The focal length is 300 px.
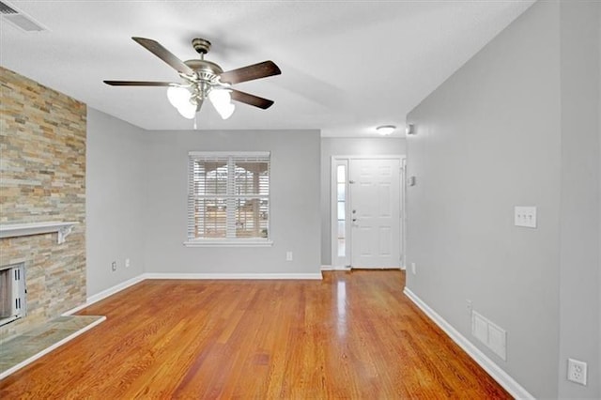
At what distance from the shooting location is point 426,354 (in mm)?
2412

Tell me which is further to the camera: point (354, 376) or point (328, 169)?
point (328, 169)

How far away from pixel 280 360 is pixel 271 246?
97.4 inches

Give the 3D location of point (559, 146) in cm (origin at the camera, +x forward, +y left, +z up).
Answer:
(155, -134, 27)

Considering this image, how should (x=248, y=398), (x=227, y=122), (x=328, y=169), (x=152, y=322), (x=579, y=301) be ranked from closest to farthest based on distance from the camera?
(x=579, y=301) < (x=248, y=398) < (x=152, y=322) < (x=227, y=122) < (x=328, y=169)

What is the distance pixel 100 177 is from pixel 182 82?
6.22ft

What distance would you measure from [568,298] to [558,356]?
12.6 inches

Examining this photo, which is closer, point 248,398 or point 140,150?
point 248,398

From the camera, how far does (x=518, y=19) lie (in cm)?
186

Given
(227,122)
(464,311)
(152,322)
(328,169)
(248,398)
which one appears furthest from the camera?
(328,169)

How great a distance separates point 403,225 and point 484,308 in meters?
3.25

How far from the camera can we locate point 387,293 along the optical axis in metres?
4.03

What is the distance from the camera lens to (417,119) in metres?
3.61

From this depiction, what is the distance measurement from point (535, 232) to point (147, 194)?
4.85m

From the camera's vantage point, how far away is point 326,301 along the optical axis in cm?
369

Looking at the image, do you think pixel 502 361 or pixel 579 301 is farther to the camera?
pixel 502 361

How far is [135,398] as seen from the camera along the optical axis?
1899 mm

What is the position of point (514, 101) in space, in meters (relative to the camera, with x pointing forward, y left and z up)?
(1.91, -1.35, 0.62)

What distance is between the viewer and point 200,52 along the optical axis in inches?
85.6

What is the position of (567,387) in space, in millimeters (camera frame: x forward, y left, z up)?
(1562, -1386, -972)

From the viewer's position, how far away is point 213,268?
15.6 feet

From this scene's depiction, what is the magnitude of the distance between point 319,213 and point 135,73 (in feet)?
10.0

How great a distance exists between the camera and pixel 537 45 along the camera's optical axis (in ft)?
5.59
